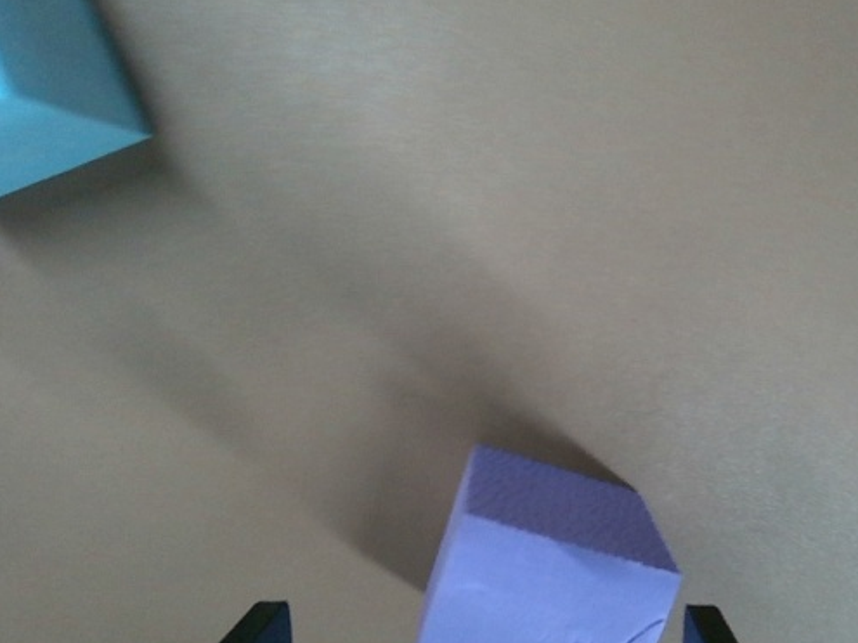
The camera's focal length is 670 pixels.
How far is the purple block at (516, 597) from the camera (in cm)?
17.8
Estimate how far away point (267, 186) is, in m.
0.206
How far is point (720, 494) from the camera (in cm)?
23.5
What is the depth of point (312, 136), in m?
0.204
